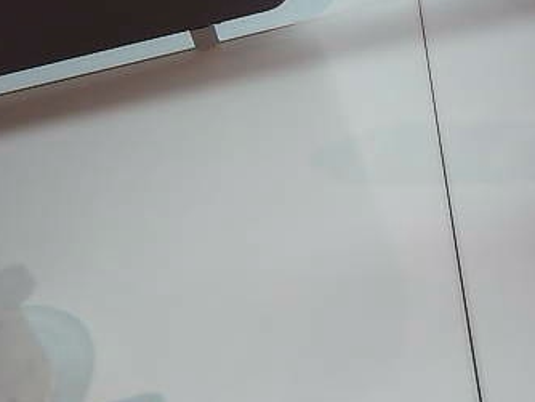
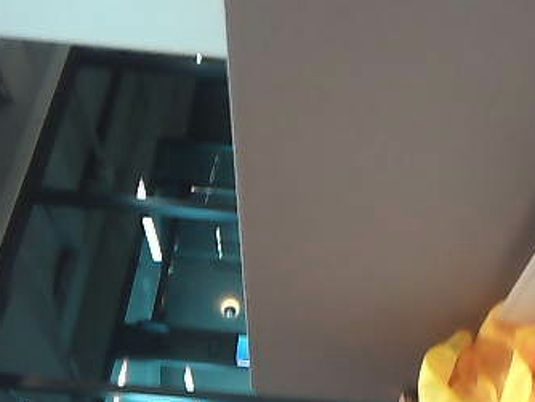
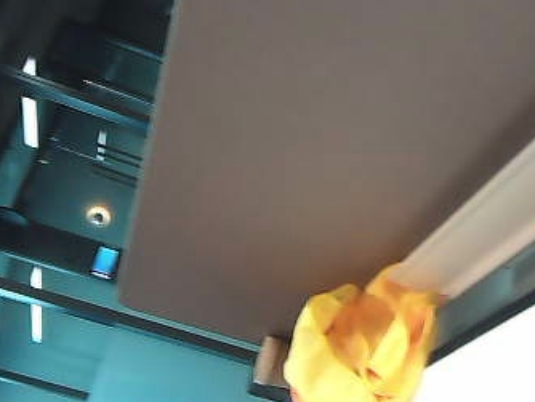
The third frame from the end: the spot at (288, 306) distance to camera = 35 centimetres.
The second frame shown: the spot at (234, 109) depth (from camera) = 58 centimetres.
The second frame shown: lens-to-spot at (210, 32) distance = 212 centimetres.
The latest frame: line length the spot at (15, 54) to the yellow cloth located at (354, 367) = 448 centimetres.
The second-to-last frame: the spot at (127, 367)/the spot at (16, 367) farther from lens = The spot at (127, 367).
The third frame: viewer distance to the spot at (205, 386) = 306 centimetres.
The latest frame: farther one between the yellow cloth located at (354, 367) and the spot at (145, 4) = The spot at (145, 4).
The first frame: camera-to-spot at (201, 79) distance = 64 centimetres.
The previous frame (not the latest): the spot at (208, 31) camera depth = 212 centimetres.
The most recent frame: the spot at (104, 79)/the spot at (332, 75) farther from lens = The spot at (104, 79).
